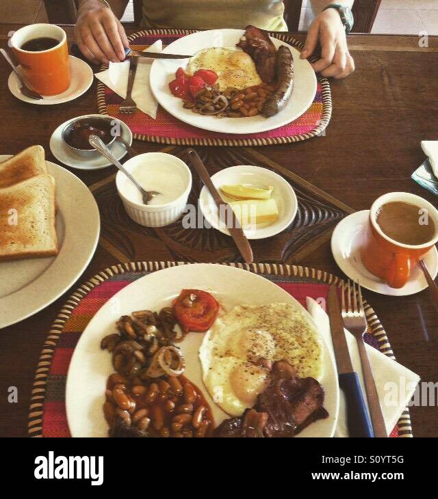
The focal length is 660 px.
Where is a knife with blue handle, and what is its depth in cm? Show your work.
Location: (348, 373)
Edge pixels: (330, 287), (361, 436)
Span in pixels = √((361 − 330)² + (436 − 287)²) = 152 px
Real span ≈ 15.3 cm
Depth = focal length × real span / span in pixels = 660 × 15.3 / 152 = 66.4 cm
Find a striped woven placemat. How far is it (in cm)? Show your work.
Location: (116, 281)
Edge pixels: (42, 352), (370, 305)
Span in pixels = √((370 − 42)² + (352 − 305)²) = 331 px
Real span ≈ 35.3 cm
Depth = focal length × real span / span in pixels = 660 × 35.3 / 331 = 70.4 cm
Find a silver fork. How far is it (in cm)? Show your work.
Location: (358, 331)
Edge pixels: (348, 279), (381, 437)
Span in pixels = √((381 − 348)² + (437 − 279)²) = 161 px
Real span ≈ 17.0 cm
Depth = focal length × real span / span in pixels = 660 × 17.0 / 161 = 69.7 cm
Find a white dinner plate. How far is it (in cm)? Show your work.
Location: (158, 298)
Edge pixels: (72, 359), (310, 316)
Span in pixels = √((310 − 72)² + (359 − 316)²) = 242 px
Real span ≈ 25.3 cm
Depth = focal length × real span / span in pixels = 660 × 25.3 / 242 = 69.0 cm
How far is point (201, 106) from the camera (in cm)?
90.8
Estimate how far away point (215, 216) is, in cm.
79.8
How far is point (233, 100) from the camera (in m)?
0.92
